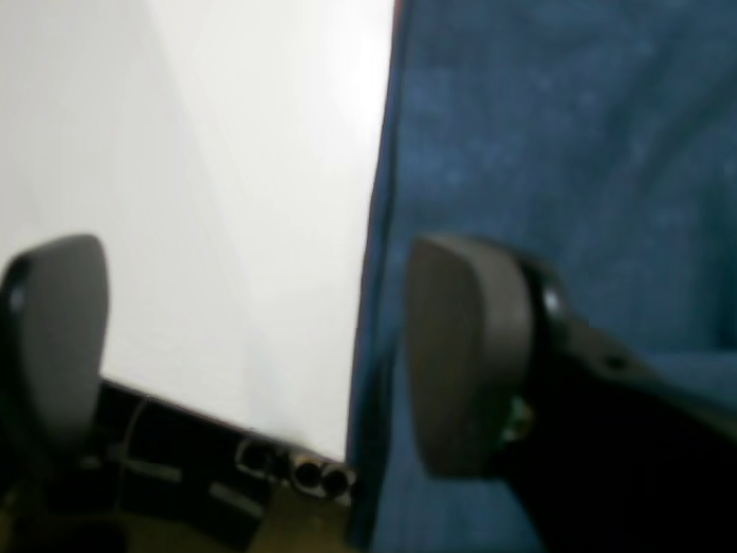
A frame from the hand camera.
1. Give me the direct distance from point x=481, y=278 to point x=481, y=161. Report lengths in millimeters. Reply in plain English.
roughly 127 millimeters
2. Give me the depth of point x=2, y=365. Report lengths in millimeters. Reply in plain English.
Around 67 millimeters.
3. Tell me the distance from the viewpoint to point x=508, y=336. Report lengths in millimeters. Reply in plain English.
Approximately 79 millimeters.
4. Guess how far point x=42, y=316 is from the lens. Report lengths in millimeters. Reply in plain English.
Around 76 millimeters.
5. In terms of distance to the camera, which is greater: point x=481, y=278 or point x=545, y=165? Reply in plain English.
point x=545, y=165
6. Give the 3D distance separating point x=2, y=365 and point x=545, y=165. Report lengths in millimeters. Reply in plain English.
roughly 176 millimeters
